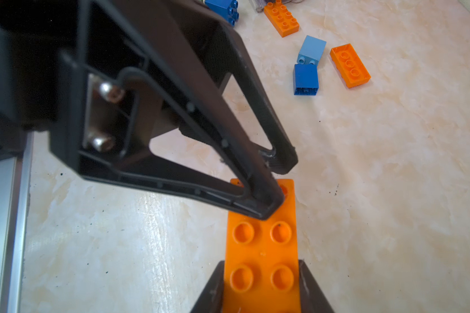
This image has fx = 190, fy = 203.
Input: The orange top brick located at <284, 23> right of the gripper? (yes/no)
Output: yes
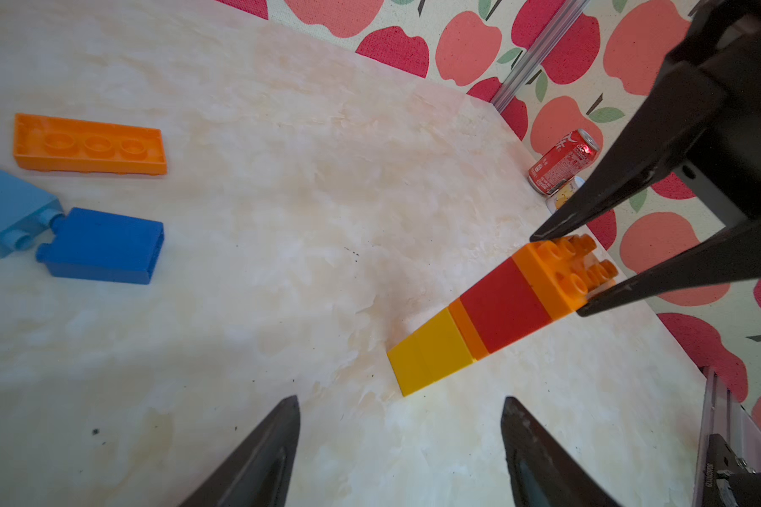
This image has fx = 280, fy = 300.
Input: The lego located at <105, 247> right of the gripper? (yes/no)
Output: no
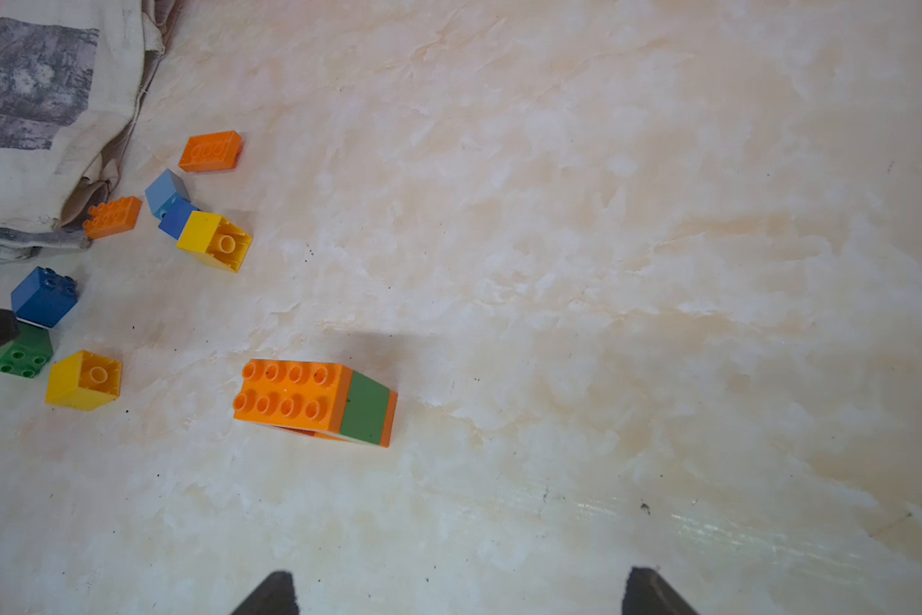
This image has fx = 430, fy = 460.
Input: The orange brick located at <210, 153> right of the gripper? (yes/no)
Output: no
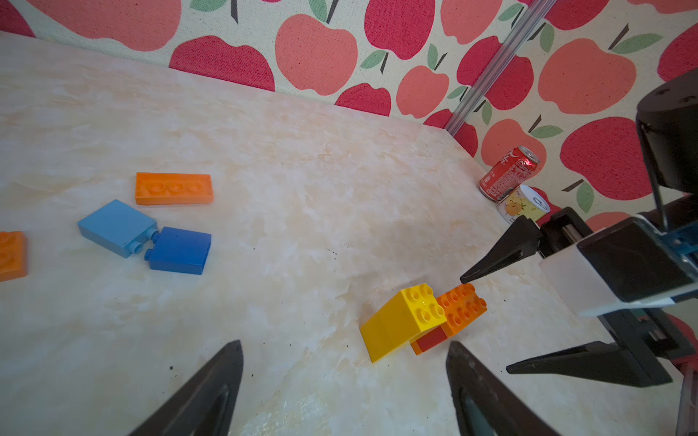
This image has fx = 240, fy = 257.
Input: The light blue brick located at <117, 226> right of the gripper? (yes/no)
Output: no
